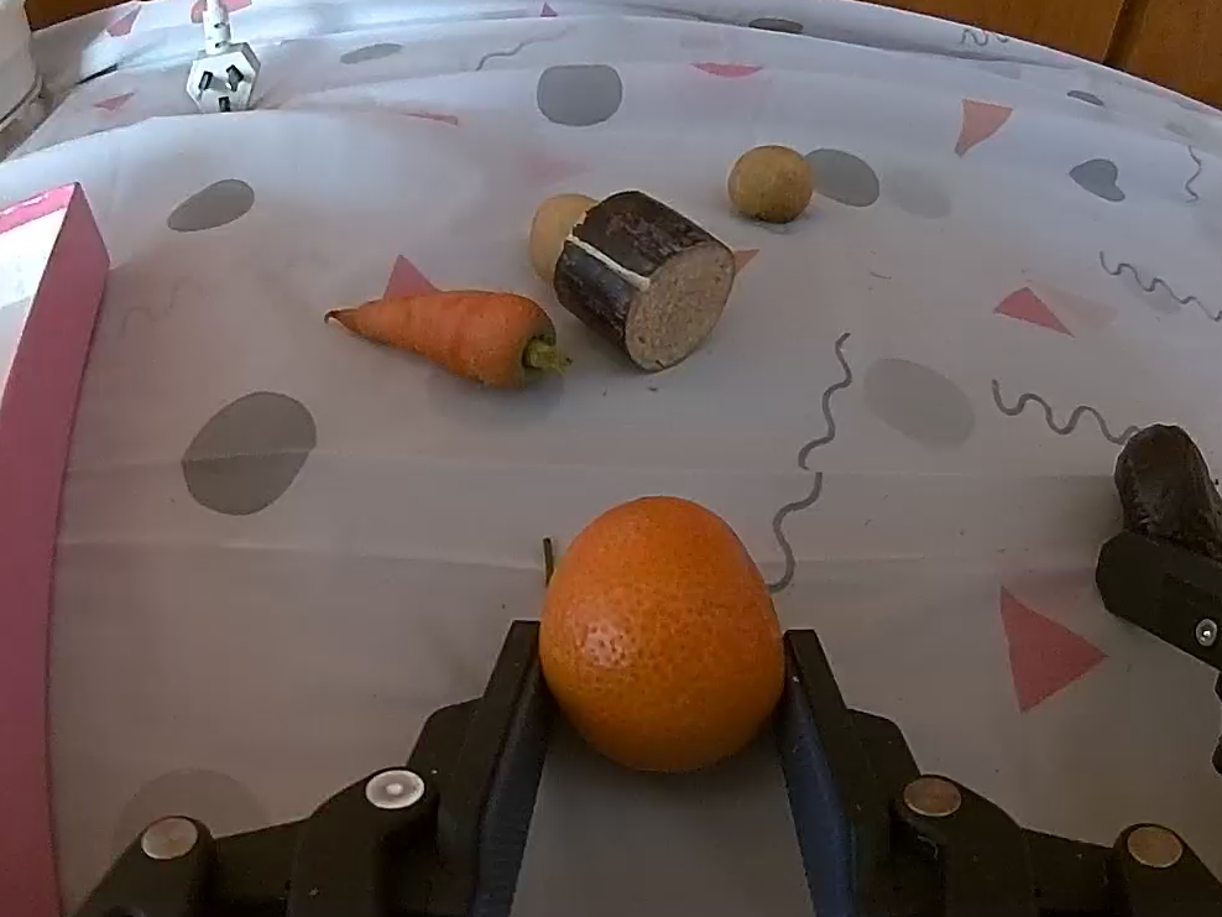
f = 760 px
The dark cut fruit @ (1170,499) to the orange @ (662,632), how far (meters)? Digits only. 0.118
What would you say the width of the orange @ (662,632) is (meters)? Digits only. 0.033
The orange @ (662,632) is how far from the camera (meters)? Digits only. 0.095
